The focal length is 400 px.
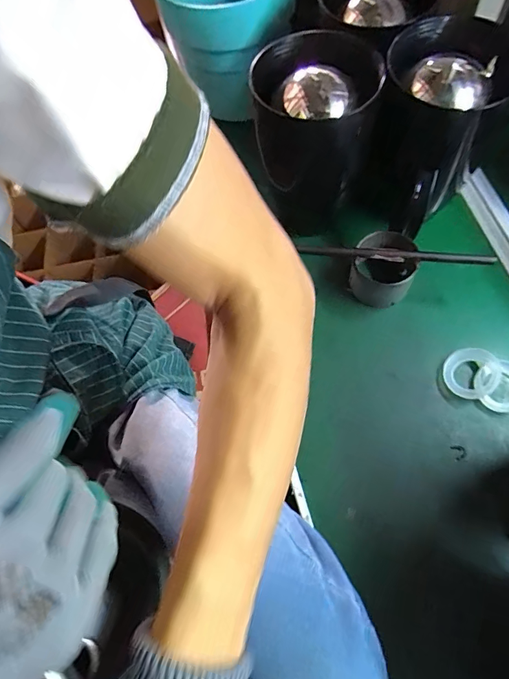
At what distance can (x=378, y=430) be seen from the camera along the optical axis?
44.6cm

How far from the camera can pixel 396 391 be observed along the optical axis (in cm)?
45.9

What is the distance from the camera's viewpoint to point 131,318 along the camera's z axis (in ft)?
1.518

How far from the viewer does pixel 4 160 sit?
6.55 inches

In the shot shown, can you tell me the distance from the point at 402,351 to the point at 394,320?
0.135 ft

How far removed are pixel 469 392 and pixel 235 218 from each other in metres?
0.353

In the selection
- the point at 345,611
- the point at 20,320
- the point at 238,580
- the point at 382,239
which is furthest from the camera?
the point at 382,239

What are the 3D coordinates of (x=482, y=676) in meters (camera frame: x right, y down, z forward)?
(0.201, 0.297, 0.322)

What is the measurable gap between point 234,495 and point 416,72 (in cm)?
44.8

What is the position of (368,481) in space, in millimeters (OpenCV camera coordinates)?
(128, 159, 429)

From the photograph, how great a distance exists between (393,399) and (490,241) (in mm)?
262

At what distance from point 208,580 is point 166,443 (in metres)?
0.171

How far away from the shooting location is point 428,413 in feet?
1.438

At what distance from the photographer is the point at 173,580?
0.189m

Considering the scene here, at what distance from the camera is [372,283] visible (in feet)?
1.519

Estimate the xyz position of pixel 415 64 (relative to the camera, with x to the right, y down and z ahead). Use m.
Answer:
(0.163, -0.275, 0.415)

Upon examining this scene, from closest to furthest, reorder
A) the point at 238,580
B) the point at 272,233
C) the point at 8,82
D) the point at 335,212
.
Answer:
the point at 8,82, the point at 238,580, the point at 272,233, the point at 335,212

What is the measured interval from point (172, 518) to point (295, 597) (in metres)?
0.112

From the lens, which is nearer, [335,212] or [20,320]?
[20,320]

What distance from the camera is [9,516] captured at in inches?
5.94

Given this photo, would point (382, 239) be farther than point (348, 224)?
No

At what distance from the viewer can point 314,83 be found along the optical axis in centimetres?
42.5
